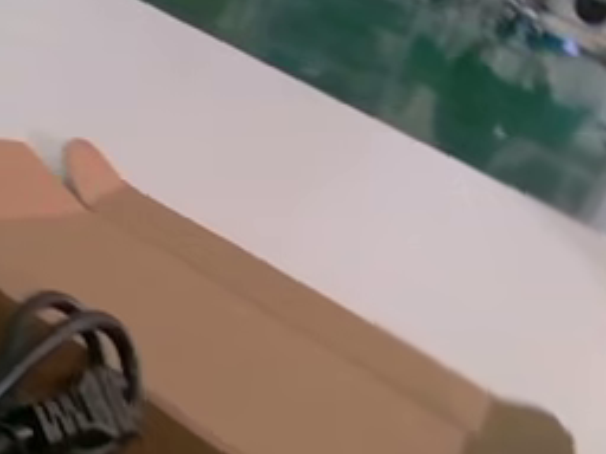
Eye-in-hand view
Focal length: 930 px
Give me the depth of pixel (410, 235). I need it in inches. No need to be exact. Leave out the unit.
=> 26
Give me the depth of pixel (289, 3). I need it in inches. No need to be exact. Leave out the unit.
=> 175
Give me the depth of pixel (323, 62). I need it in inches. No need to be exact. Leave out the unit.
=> 155
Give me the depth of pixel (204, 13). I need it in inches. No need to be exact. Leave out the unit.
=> 152
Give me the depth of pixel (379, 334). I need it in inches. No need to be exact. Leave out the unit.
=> 20
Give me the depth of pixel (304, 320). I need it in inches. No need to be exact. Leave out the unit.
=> 19
